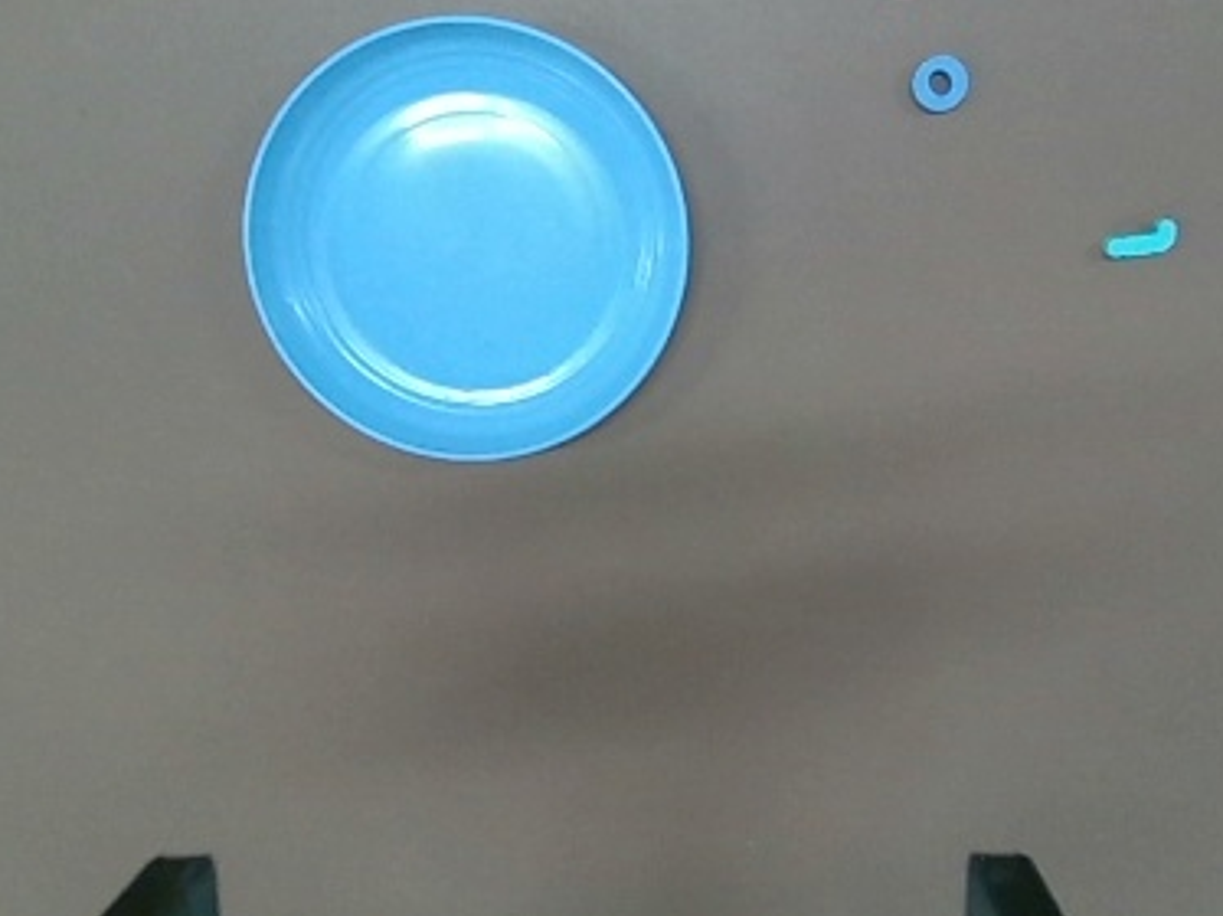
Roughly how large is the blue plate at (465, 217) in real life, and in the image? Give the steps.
Actual span: about 19.7 cm
Opposite edges: (467, 17), (467, 459)
Span in the image = 459 - 17 = 442 px
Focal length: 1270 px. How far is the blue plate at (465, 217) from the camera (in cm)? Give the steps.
Depth = focal length * actual span / span in the image = 1270 * 19.7 / 442 = 56.6 cm
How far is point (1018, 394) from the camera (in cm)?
60.5
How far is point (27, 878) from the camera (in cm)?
64.9
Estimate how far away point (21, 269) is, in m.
0.59
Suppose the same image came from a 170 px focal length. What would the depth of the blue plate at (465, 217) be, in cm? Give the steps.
Depth = focal length * actual span / span in the image = 170 * 19.7 / 442 = 7.6 cm
